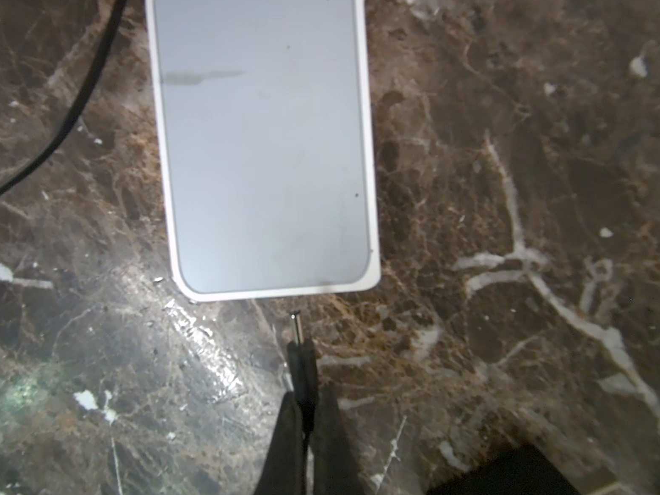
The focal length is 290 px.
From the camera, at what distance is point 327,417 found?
0.080 metres

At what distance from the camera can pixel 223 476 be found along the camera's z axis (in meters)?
0.121

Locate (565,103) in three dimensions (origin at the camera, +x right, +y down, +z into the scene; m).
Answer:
(0.087, -0.050, 0.111)

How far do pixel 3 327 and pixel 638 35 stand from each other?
277mm

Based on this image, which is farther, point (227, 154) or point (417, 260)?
point (417, 260)

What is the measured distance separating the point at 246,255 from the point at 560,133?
12.3cm

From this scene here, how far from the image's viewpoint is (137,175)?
4.40 inches

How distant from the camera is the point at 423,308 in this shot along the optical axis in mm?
117

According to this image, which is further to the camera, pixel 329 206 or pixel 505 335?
pixel 505 335

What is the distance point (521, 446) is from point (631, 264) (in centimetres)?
7.8

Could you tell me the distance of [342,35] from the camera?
0.089 metres

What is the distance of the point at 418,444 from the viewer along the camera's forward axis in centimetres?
12.1

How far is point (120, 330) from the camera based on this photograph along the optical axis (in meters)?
0.116

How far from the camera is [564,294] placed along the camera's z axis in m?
0.117

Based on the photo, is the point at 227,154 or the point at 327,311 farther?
the point at 327,311

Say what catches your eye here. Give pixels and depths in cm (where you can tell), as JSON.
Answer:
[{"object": "switch", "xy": [263, 144], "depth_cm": 9.1}, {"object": "plug", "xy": [301, 355]}]

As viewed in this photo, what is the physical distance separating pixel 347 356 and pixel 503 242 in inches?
2.91

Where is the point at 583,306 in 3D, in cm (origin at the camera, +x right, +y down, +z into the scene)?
(9.7, 2.1, 11.7)
